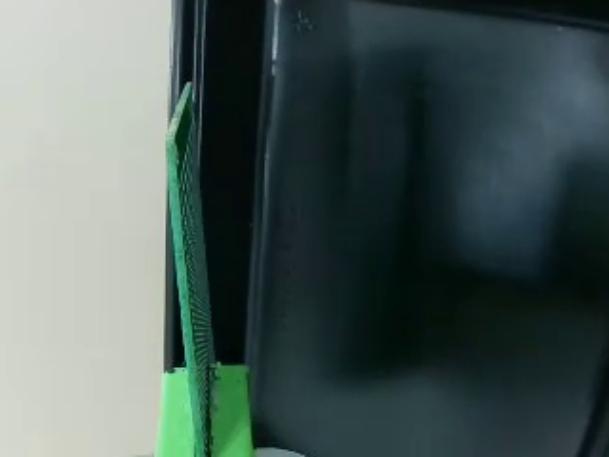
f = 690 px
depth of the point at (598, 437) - 0.153 m
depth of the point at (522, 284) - 0.173 m
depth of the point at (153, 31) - 0.228 m
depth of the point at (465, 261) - 0.181 m
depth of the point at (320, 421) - 0.221 m
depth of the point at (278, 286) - 0.218 m
